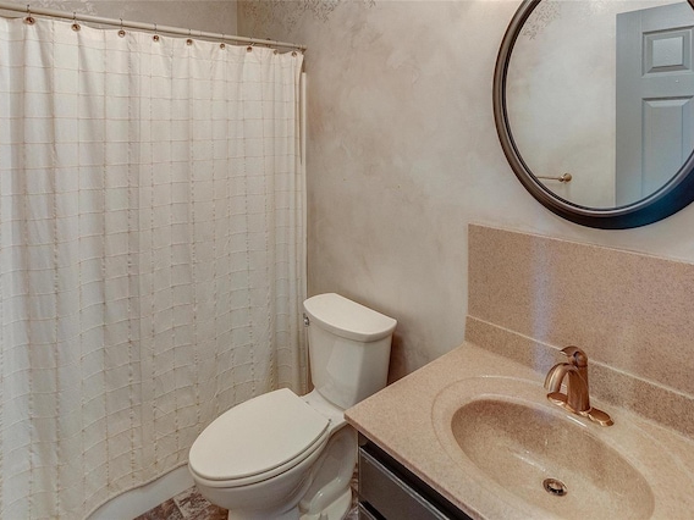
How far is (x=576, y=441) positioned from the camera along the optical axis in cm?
107

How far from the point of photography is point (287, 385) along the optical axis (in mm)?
2205

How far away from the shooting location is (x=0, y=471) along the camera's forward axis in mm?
1495

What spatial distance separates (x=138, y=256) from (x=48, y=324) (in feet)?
1.21

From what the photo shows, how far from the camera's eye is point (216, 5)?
7.68ft

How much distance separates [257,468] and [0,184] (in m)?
1.19

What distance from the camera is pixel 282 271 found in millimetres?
2105

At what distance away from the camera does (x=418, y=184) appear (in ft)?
5.16

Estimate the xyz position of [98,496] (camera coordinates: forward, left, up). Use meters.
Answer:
(1.73, 0.95, -0.91)

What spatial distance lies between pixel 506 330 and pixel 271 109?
4.30 feet

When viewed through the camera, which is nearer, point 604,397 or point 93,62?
point 604,397

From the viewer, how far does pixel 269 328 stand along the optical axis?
6.90 feet

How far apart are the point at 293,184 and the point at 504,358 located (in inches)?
46.0

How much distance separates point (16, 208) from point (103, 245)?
0.28 meters

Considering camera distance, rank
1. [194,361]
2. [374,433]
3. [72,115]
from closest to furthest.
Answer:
[374,433], [72,115], [194,361]

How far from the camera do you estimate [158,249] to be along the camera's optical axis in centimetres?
176

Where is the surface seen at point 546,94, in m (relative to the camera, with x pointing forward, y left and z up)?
(1.21, -0.53, 0.44)

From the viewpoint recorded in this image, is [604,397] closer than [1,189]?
Yes

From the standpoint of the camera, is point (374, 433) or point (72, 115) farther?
point (72, 115)

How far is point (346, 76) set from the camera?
1789 millimetres

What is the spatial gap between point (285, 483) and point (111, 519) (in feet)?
2.84

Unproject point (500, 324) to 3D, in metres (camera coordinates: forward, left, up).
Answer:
(1.38, -0.47, -0.19)

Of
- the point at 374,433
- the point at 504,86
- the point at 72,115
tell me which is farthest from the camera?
the point at 72,115
